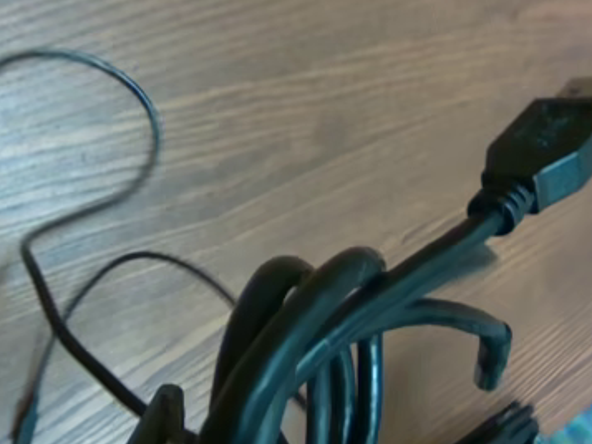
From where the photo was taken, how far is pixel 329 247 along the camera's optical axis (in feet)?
1.50

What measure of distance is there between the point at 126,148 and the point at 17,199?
0.269ft

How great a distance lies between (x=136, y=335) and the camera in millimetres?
367

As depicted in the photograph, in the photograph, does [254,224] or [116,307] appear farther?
[254,224]

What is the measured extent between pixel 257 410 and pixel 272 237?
351mm

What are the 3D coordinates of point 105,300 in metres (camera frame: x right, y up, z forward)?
(-0.131, -0.054, 0.356)

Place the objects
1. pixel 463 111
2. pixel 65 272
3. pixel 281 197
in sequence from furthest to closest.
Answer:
pixel 463 111
pixel 281 197
pixel 65 272

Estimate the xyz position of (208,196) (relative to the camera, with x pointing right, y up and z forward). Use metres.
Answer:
(-0.066, 0.019, 0.400)

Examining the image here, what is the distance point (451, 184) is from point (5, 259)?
15.65 inches

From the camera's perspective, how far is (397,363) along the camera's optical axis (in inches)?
19.30

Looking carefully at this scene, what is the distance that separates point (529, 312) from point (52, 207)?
1.576 feet

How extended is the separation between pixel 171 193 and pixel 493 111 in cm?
35.2

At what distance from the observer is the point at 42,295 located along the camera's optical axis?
13.13 inches

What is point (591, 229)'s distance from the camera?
0.65 meters

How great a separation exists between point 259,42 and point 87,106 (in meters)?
0.15

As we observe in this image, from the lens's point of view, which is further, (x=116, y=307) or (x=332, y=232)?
(x=332, y=232)

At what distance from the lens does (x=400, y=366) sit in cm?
49.2

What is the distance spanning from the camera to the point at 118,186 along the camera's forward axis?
1.194 ft

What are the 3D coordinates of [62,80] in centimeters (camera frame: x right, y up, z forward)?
(-15.7, 9.6, 34.5)

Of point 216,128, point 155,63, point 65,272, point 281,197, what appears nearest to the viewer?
point 65,272

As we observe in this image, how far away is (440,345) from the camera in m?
0.52

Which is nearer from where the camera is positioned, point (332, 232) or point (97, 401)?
point (97, 401)

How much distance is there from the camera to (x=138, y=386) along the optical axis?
0.37 meters
